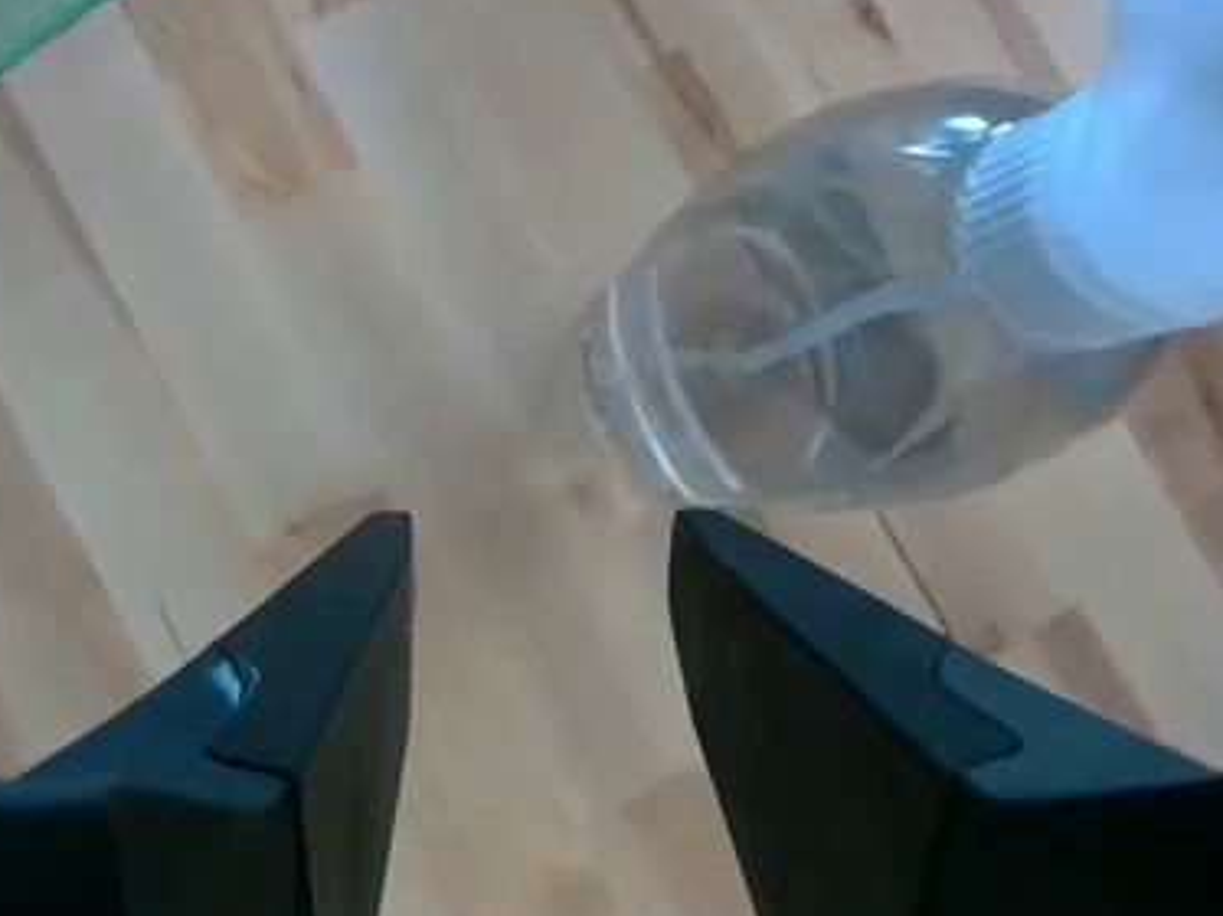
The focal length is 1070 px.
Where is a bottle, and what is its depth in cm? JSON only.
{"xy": [812, 371], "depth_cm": 17.3}
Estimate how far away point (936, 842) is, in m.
0.06
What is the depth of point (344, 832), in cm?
7.0
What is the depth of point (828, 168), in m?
0.17
